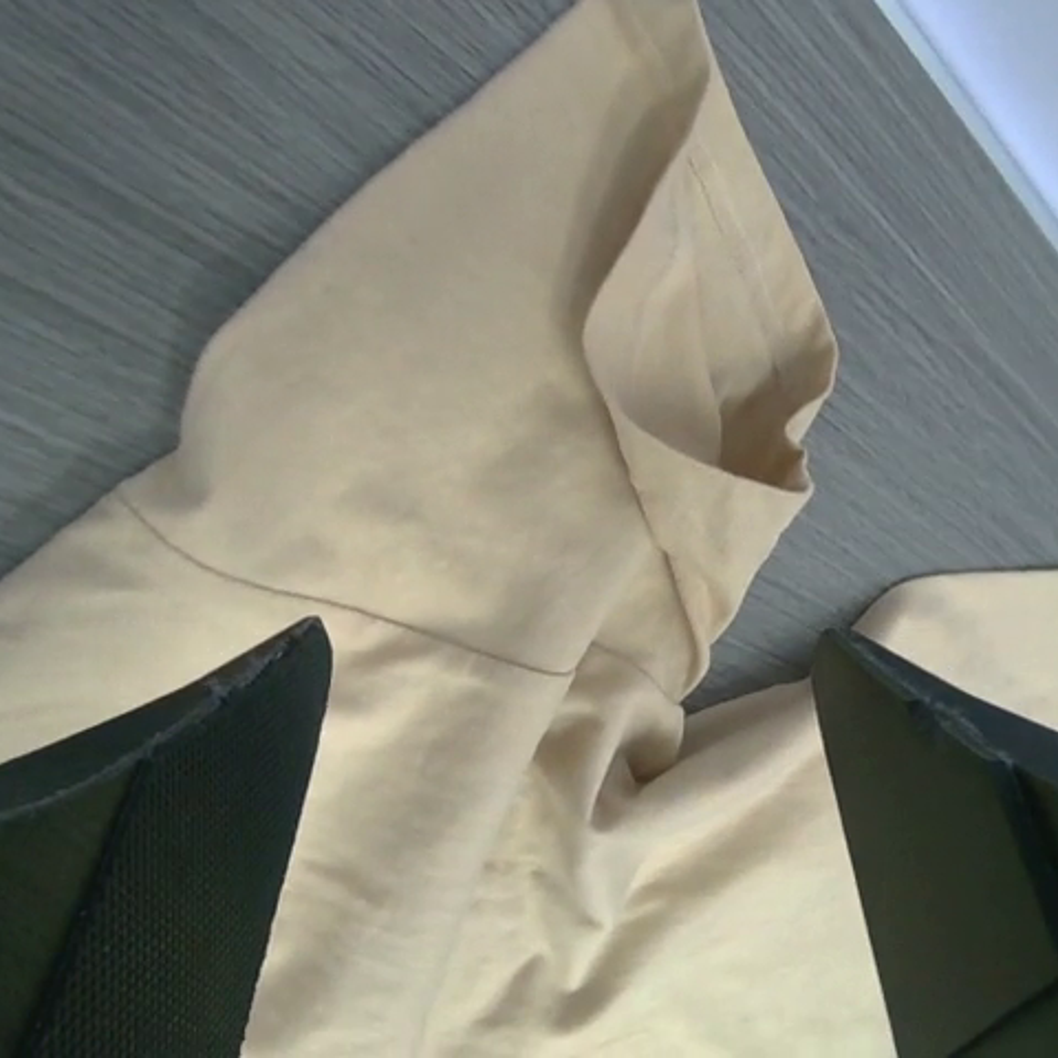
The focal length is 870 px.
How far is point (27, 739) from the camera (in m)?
0.205
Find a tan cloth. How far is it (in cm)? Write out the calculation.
Pixel: (494, 430)
Opposite edges: (0, 585), (785, 523)
Size in pixels = sqrt((785 - 0)**2 + (585 - 523)**2) = 787 px
Actual size ~ 20.3 cm
Distance = focal length * actual size / size in pixels = 870 * 20.3 / 787 = 22.4 cm
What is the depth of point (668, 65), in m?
0.227
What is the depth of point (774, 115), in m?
0.246
